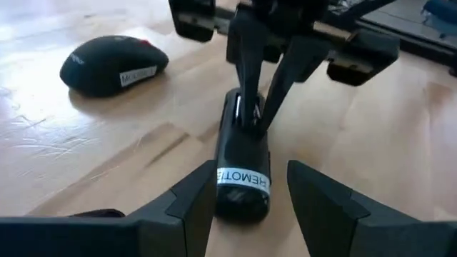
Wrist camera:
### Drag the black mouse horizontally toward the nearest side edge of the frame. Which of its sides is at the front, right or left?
Left

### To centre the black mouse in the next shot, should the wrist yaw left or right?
Left

